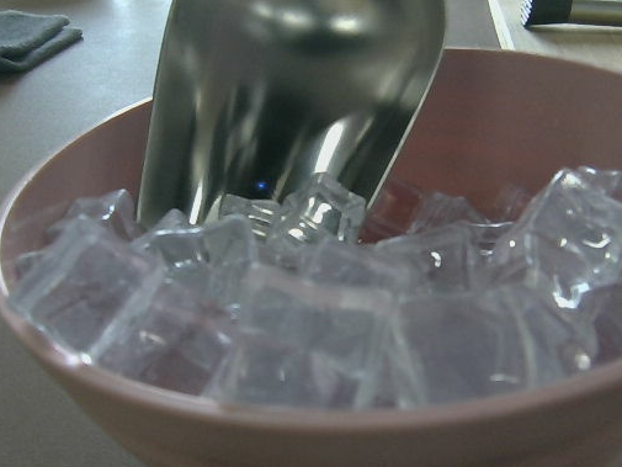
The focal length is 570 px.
Measure the straight-line distance from point (52, 189) to the ice at (331, 311). Give it in cm. Just the number. 9.9
How far does the ice at (331, 311) lie from the point of view of this shot (cm)? Just the number. 13.5
how far is it point (327, 433) to point (553, 422)
Give it in cm. Just the number. 4.0
I want to know how far point (37, 168) is from the camera. Give it in cm. Just the number. 17.3
Tell me which of point (419, 25) and point (553, 422) sits nearer to the lens. point (553, 422)
